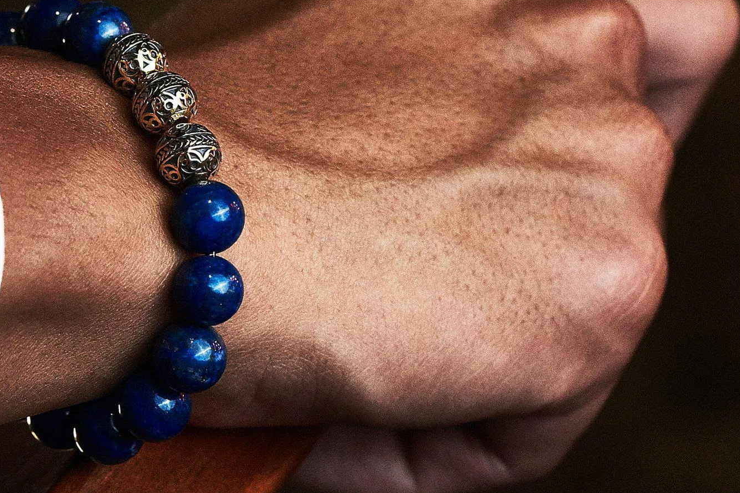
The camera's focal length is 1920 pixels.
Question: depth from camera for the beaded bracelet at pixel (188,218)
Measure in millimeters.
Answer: 311 millimeters

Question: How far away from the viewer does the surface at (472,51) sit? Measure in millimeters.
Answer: 384 millimeters

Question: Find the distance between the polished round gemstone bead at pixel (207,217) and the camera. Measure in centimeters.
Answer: 31.0 centimeters

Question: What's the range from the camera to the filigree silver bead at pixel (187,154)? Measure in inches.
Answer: 12.4 inches

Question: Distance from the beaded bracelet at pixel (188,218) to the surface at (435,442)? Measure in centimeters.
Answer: 10.6 centimeters

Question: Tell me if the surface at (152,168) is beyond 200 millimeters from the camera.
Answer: yes

